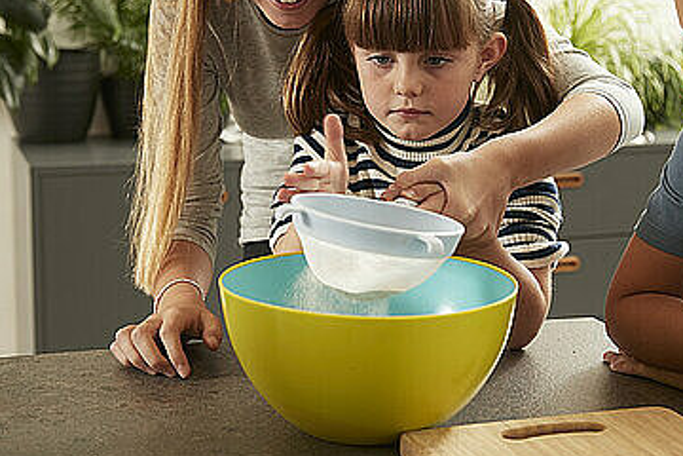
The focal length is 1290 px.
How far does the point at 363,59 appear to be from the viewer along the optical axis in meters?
1.52

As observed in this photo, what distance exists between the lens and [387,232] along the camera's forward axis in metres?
1.05

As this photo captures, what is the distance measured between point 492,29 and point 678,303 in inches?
16.3

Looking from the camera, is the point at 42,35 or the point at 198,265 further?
the point at 42,35

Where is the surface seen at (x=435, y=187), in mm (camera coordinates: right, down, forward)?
(92, -40, 1259)

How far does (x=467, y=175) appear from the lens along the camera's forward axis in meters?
1.30

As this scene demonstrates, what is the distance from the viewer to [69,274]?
10.3ft

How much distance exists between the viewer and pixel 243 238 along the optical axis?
1.99 meters

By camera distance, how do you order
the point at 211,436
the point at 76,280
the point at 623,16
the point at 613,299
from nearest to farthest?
the point at 211,436
the point at 613,299
the point at 76,280
the point at 623,16

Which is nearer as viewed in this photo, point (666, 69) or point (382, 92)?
point (382, 92)

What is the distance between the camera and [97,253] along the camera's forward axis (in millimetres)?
3124

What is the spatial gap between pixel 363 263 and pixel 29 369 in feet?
1.52

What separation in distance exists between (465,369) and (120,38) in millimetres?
2383

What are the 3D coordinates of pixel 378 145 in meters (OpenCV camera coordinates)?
(0.05, -0.10, 1.61)

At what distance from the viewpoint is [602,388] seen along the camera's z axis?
1.30m

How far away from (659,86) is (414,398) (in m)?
2.66

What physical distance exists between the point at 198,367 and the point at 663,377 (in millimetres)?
486

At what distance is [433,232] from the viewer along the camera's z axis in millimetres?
1097

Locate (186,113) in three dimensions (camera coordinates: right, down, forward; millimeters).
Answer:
(-196, -146, 1642)

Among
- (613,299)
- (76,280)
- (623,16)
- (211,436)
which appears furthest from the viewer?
(623,16)

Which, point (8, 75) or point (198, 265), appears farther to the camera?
point (8, 75)

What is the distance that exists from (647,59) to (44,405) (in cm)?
269

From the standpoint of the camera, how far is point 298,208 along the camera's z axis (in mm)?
1098
